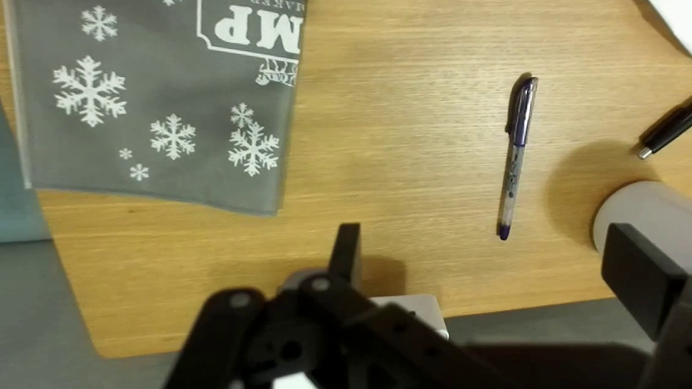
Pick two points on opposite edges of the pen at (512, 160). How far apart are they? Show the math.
Real size ≈ 13.8 cm
Endpoints: (499, 235), (528, 78)
Apparent size = √((528 − 499)² + (235 − 78)²) = 160 px
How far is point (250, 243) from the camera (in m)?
0.372
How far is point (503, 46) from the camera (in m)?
0.334
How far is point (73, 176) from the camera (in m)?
0.317
